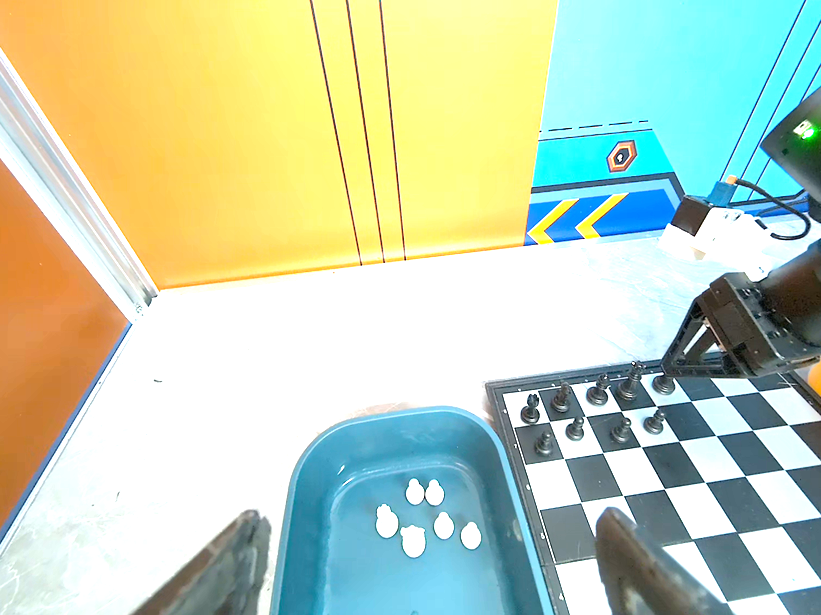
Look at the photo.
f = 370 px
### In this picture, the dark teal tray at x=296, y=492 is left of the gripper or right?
Left.

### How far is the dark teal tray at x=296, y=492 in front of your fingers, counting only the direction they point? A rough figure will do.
Roughly 0.13 m.

